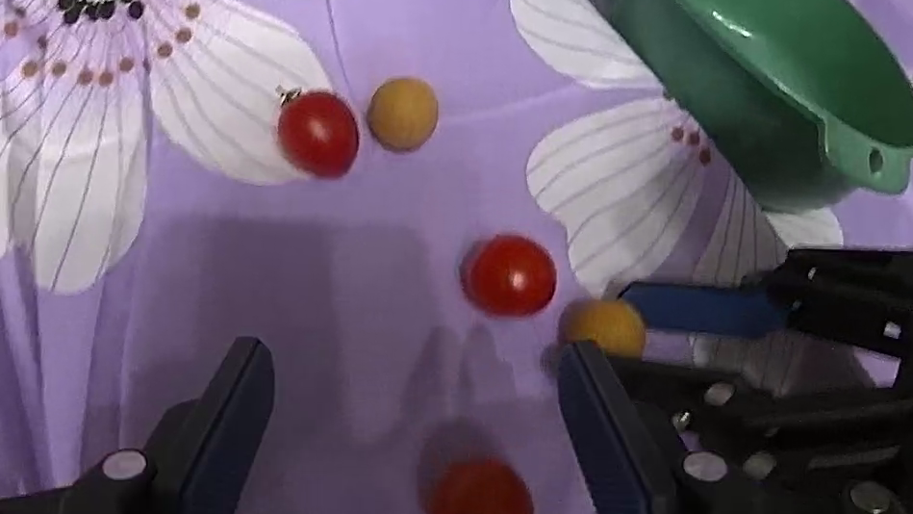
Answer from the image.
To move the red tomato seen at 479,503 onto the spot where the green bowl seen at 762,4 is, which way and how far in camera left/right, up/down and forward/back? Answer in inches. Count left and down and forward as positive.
[-8.7, -8.4, +8.3]

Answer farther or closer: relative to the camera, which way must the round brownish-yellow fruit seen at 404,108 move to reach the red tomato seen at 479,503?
closer

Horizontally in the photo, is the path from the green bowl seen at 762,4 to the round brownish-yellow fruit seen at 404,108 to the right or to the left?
left

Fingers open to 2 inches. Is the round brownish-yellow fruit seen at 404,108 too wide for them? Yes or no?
no

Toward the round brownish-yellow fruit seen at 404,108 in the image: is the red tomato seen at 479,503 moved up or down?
up

